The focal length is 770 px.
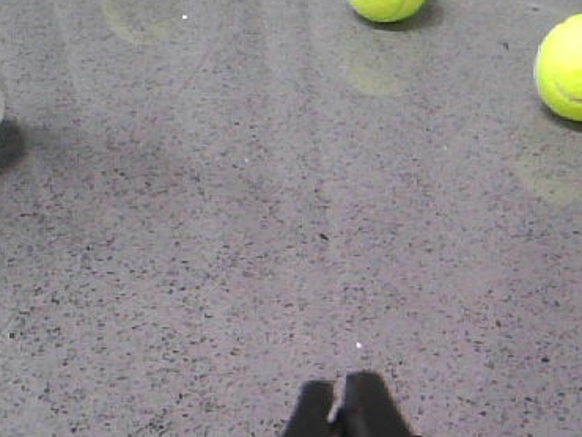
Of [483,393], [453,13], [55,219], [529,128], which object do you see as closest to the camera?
[483,393]

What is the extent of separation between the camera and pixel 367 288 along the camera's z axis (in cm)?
37.1

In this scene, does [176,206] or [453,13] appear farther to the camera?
[453,13]

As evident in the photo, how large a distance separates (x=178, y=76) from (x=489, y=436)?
326mm

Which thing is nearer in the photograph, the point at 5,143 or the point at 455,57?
the point at 5,143

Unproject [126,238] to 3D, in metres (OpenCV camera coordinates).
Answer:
(-0.083, 0.010, 0.397)

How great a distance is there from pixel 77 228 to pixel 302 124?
0.15 metres

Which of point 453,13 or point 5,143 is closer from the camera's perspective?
point 5,143

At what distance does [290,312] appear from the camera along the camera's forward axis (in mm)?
357

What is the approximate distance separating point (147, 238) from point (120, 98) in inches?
5.51

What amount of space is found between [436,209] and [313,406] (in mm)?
326

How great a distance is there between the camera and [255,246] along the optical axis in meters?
0.39

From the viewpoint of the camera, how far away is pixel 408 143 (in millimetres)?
468

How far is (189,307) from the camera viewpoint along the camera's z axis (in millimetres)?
360

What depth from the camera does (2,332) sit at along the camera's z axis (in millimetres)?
348

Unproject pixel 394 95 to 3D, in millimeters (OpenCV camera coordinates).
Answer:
(69, -82, 512)

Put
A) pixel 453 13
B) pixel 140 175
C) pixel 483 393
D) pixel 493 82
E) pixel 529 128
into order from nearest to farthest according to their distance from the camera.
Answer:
pixel 483 393, pixel 140 175, pixel 529 128, pixel 493 82, pixel 453 13

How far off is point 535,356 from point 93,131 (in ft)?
0.94

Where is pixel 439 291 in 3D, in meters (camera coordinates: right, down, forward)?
(0.072, 0.035, 0.369)

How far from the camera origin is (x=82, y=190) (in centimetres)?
42.7

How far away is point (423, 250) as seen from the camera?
1.287 feet

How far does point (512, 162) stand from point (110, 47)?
28.9 centimetres

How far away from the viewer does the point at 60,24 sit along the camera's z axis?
58.1 centimetres
